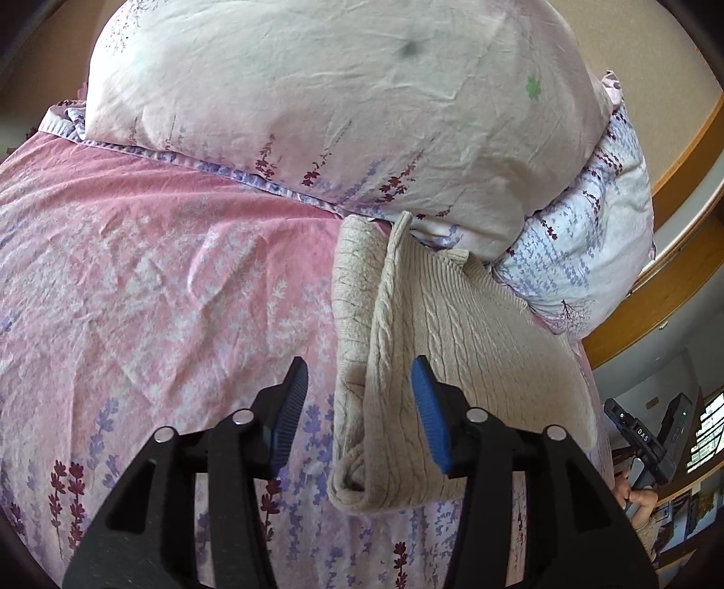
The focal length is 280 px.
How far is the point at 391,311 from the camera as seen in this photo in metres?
0.186

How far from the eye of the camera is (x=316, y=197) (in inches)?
9.11

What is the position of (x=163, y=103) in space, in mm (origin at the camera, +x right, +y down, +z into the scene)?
(-135, -132, 119)

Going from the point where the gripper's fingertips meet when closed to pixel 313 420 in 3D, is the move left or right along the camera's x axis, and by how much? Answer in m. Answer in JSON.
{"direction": "left", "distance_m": 0.026}

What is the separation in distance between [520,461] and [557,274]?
382 mm

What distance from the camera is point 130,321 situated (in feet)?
0.357

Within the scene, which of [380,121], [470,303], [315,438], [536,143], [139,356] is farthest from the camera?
[470,303]

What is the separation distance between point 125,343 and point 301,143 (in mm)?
164

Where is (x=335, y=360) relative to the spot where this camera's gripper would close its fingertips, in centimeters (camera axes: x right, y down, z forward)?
(-1.6, 0.6, 4.2)

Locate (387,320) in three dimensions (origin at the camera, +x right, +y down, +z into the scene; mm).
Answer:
(17, 15, 179)

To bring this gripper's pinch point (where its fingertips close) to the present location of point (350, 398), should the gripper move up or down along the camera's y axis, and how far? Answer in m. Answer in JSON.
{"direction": "down", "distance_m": 0.021}

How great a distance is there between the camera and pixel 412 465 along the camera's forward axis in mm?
124

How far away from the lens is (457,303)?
263 millimetres

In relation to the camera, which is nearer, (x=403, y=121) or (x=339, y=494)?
(x=339, y=494)

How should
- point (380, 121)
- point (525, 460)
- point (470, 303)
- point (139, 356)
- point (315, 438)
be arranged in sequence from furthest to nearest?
point (470, 303) > point (380, 121) > point (315, 438) > point (139, 356) > point (525, 460)

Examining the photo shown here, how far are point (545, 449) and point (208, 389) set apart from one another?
0.141m

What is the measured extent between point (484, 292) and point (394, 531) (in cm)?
29.7

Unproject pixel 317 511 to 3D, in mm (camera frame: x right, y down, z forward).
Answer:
(-22, 111, 110)

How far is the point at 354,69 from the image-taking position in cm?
13.1

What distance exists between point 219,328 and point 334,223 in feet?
0.467

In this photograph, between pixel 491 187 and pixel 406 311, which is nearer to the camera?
pixel 406 311

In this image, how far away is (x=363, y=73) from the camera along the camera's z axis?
134 millimetres

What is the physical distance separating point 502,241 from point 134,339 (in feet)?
1.154

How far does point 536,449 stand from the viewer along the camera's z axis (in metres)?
0.062

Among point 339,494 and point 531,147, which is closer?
point 339,494

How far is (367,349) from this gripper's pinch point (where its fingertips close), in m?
0.037

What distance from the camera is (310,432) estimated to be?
0.136m
